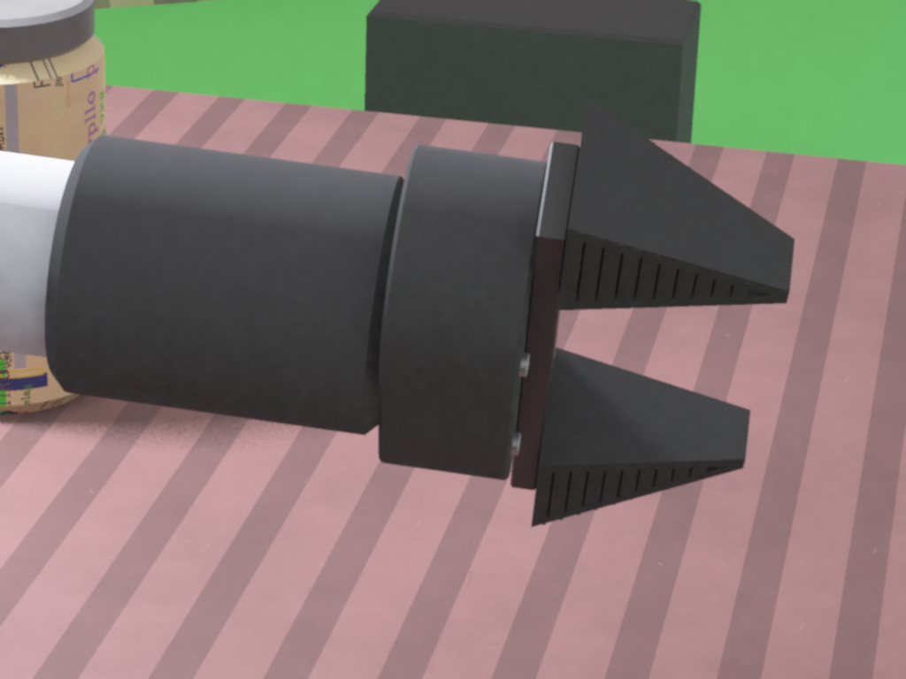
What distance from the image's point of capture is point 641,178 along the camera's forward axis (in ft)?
1.731

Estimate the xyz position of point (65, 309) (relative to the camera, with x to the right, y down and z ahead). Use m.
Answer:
(-0.079, -0.006, 0.554)

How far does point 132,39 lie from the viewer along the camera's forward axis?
13.945 feet

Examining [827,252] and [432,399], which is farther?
[827,252]

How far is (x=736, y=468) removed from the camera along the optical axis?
1.976 ft

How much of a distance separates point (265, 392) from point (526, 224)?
0.218 feet

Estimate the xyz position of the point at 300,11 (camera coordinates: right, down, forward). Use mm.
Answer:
(-249, -537, 4421)

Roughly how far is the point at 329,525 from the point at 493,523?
0.052 m

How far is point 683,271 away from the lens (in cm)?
52.9

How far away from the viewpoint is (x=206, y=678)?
76.7cm

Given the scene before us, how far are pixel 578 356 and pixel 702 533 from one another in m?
0.260

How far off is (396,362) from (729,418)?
94mm

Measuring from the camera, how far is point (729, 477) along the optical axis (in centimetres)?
89.6

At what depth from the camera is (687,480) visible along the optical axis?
60.5 centimetres

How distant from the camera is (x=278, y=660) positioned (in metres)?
0.777

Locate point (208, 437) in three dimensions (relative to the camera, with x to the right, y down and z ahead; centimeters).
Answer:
(-8.2, 3.3, 91.0)

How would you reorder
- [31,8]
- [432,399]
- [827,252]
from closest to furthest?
[432,399], [31,8], [827,252]

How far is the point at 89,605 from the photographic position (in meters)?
0.803

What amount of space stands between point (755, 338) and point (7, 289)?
488mm

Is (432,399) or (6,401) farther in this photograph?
(6,401)

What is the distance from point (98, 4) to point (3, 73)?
357.7cm

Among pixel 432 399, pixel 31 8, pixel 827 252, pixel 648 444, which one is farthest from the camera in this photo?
pixel 827 252

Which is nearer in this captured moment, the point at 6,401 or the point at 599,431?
the point at 599,431
